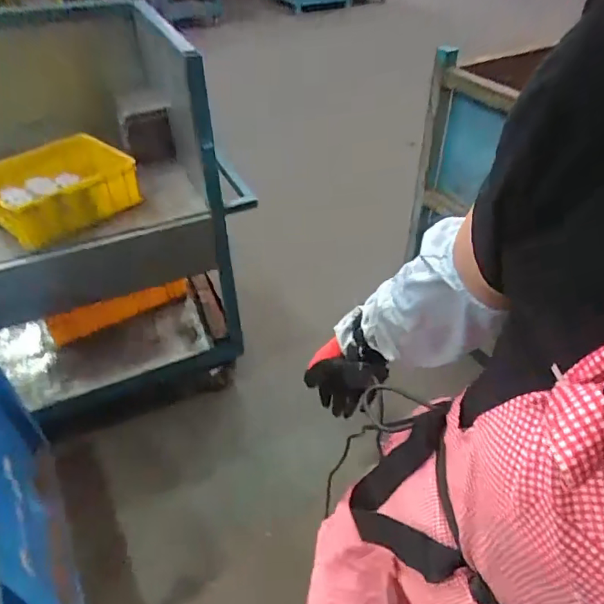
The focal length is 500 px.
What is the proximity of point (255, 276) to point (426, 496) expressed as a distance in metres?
1.455

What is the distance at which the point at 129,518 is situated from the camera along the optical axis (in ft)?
6.413

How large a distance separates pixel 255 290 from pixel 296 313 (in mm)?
258

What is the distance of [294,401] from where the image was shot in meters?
2.186

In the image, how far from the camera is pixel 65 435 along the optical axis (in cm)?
169.8

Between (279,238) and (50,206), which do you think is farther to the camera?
(279,238)

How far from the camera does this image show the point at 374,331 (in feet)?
1.759

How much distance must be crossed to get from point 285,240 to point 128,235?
58.4cm

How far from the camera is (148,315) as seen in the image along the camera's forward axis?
2042 mm

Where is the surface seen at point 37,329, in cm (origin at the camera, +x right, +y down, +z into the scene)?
(-99.4, 10.4, 194.3)

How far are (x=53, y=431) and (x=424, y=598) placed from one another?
1.560 metres

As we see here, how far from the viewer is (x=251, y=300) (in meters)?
1.891

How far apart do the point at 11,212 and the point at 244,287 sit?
0.774m

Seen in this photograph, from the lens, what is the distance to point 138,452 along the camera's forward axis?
6.120ft

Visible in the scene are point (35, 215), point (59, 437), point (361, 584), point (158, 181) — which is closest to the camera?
point (361, 584)

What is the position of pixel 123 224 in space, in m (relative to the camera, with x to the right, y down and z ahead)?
(-0.486, -0.212, 1.398)

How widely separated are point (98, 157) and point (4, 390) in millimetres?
721

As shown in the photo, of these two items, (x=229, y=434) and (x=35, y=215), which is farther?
(x=229, y=434)

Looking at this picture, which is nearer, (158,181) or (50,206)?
(50,206)

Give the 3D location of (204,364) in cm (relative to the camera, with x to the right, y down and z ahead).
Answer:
(-36.0, 23.2, 189.2)

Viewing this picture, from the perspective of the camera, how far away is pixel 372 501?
479 millimetres

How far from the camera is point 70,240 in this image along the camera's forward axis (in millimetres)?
1323

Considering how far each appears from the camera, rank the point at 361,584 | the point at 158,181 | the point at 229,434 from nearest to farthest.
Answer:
the point at 361,584 → the point at 158,181 → the point at 229,434
